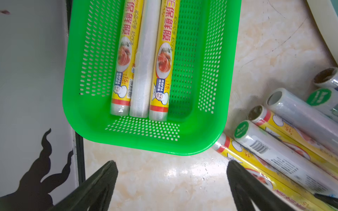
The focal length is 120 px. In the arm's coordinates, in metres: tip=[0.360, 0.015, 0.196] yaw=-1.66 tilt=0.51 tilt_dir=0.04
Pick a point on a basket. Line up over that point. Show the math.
Basket: at (182, 148)
Spot straight below the gripper: (175, 132)
Gap right in the picture ≈ 0.013 m
Gap up in the picture ≈ -0.016 m
Picture right, in the arm's axes = (cos(yaw), sin(yaw)) = (cos(-1.66), sin(-1.66)) = (-0.089, -0.996)
Picture up, in the arm's axes = (-sin(yaw), cos(yaw)) = (0.996, -0.089)
Move = gap right · picture right + gap up · picture up = 0.013 · (-0.089, -0.996) + (-0.016) · (0.996, -0.089) = (-0.017, -0.012) m
Goal = tip + move = (0.360, 0.015) + (-0.017, -0.012) = (0.343, 0.003) m
Distance to move = √((-0.017)² + (-0.012)²) = 0.021 m
Lined up to begin with (within 0.02 m)? 0.021 ≥ 0.02, so no
